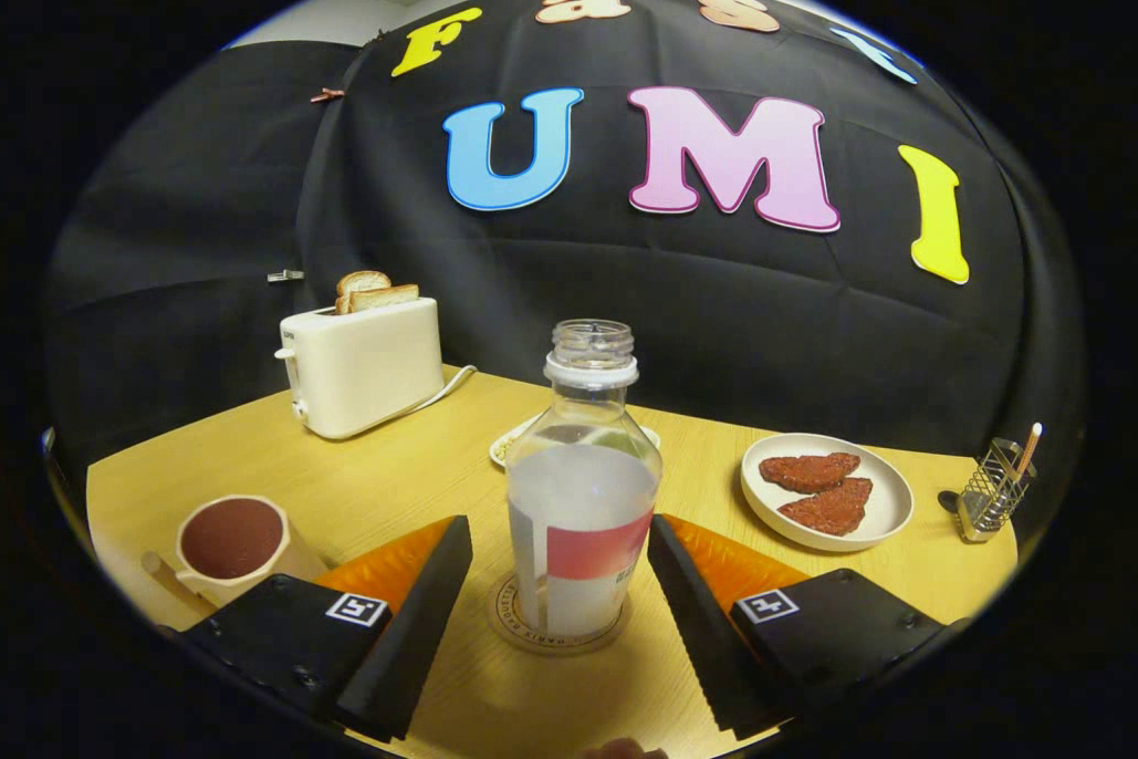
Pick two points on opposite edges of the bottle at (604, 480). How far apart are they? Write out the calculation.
Real size ≈ 5.1 cm
Endpoints: (507, 486), (661, 478)
Size in the image = √((661 − 507)² + (486 − 478)²) = 154 px
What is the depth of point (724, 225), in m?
0.467
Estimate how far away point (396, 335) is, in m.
0.416
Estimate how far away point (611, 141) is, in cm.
48.2
